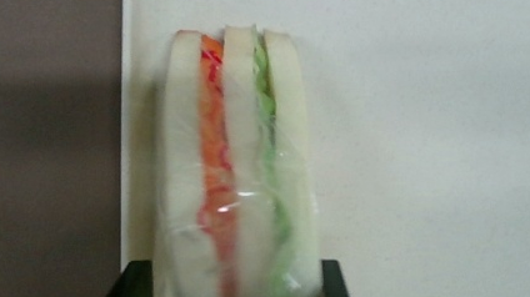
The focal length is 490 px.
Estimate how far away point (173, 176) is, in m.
0.145
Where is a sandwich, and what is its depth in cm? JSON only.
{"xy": [236, 192], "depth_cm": 14.3}
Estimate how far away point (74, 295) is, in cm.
20.9
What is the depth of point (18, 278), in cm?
20.4
